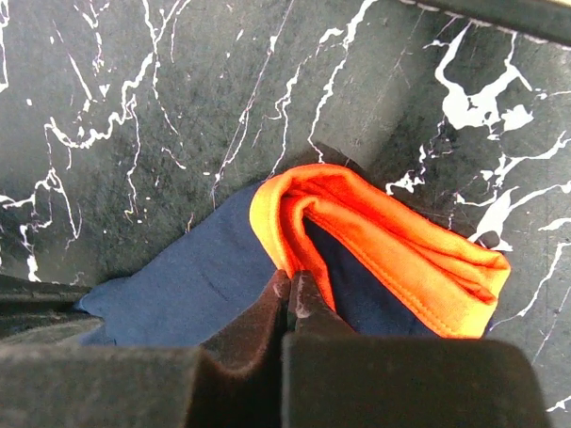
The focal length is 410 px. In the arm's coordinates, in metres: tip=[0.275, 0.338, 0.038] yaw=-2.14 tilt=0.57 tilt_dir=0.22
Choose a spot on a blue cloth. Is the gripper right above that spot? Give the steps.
Blue cloth: pixel (167, 306)
Going straight down, the gripper lands at: (315, 250)
Error right in the image ~ -0.073 m
Error up in the image ~ -0.041 m
Image right, in the arm's axes = (cos(yaw), sin(yaw)) = (cos(-2.14), sin(-2.14)) = (-0.539, -0.842)
Image up, in the arm's axes = (-sin(yaw), cos(yaw)) = (0.842, -0.539)
Move = error right * image right + error up * image up = -0.073 * (-0.539, -0.842) + (-0.041) * (0.842, -0.539) = (0.005, 0.084) m
New position = tip + move = (0.275, 0.338) + (0.005, 0.084) = (0.280, 0.422) m
Length of the move = sqrt(0.005**2 + 0.084**2) = 0.084 m
Lined up (within 0.02 m)? 0.084 >= 0.02, so no
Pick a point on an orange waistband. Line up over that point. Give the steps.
Orange waistband: pixel (441, 273)
Going straight down, the gripper lands at: (315, 250)
Error right in the image ~ 0.050 m
Error up in the image ~ 0.009 m (measured in the arm's xy plane; from this camera angle, the point appears below the landing spot)
Image right, in the arm's axes = (cos(yaw), sin(yaw)) = (cos(-2.14), sin(-2.14)) = (-0.539, -0.842)
Image up, in the arm's axes = (-sin(yaw), cos(yaw)) = (0.842, -0.539)
Move = error right * image right + error up * image up = 0.050 * (-0.539, -0.842) + 0.009 * (0.842, -0.539) = (-0.019, -0.047) m
New position = tip + move = (0.275, 0.338) + (-0.019, -0.047) = (0.256, 0.291) m
Length of the move = sqrt((-0.019)**2 + (-0.047)**2) = 0.051 m
Lined up before the move (within 0.02 m)? 0.051 >= 0.02, so no
